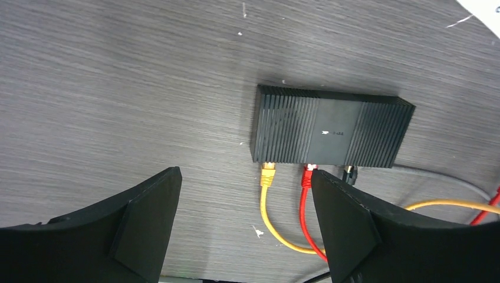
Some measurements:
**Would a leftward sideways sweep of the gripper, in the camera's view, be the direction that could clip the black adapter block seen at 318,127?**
No.

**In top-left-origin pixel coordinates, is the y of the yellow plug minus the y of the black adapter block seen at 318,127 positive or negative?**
Positive.

